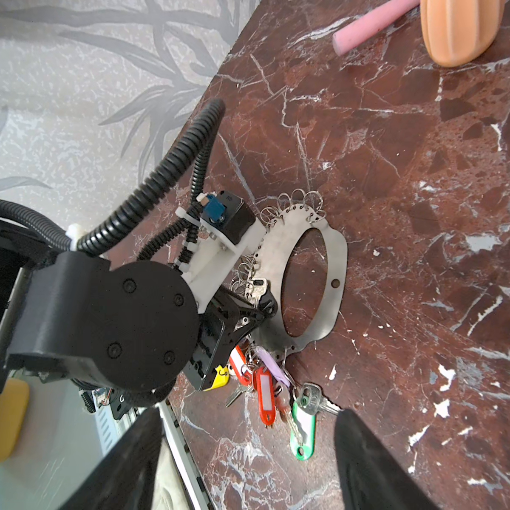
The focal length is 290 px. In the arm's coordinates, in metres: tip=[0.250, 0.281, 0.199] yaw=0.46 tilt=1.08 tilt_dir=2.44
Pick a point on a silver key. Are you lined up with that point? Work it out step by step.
Silver key: at (315, 402)
Where the gripper would land if it went straight down: (383, 415)
Offset right in the picture ≈ -0.057 m
Offset up in the picture ≈ 0.011 m
Picture right, in the arm's axes = (cos(yaw), sin(yaw)) = (cos(0.46), sin(0.46)) = (0.896, 0.444)
Picture up, in the arm's axes = (-sin(yaw), cos(yaw)) = (-0.444, 0.896)
Move = offset right * picture right + offset up * picture up = -0.057 * (0.896, 0.444) + 0.011 * (-0.444, 0.896) = (-0.056, -0.015) m
Target = tip + move = (0.250, 0.281) + (-0.056, -0.015) = (0.194, 0.266) m
Distance to move = sqrt((-0.056)^2 + (-0.015)^2) = 0.058 m
Lined up (within 0.02 m)? 0.058 >= 0.02, so no
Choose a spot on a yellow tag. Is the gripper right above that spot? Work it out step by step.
Yellow tag: at (224, 379)
Where the gripper would land if it went straight down: (383, 415)
Offset right in the picture ≈ -0.162 m
Offset up in the picture ≈ 0.036 m
Picture right, in the arm's axes = (cos(yaw), sin(yaw)) = (cos(0.46), sin(0.46)) = (0.896, 0.444)
Picture up, in the arm's axes = (-sin(yaw), cos(yaw)) = (-0.444, 0.896)
Move = offset right * picture right + offset up * picture up = -0.162 * (0.896, 0.444) + 0.036 * (-0.444, 0.896) = (-0.161, -0.040) m
Target = tip + move = (0.250, 0.281) + (-0.161, -0.040) = (0.089, 0.241) m
Distance to move = sqrt((-0.161)^2 + (-0.040)^2) = 0.166 m
Lined up (within 0.02 m)? 0.166 >= 0.02, so no
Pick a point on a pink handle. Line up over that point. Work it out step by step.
Pink handle: at (380, 18)
Where the gripper would land if it went straight down: (383, 415)
Offset right in the picture ≈ 0.089 m
Offset up in the picture ≈ 0.392 m
Picture right, in the arm's axes = (cos(yaw), sin(yaw)) = (cos(0.46), sin(0.46)) = (0.896, 0.444)
Picture up, in the arm's axes = (-sin(yaw), cos(yaw)) = (-0.444, 0.896)
Move = offset right * picture right + offset up * picture up = 0.089 * (0.896, 0.444) + 0.392 * (-0.444, 0.896) = (-0.094, 0.391) m
Target = tip + move = (0.250, 0.281) + (-0.094, 0.391) = (0.156, 0.672) m
Distance to move = sqrt((-0.094)^2 + 0.391^2) = 0.402 m
Lined up to begin with (within 0.02 m)? 0.402 >= 0.02, so no
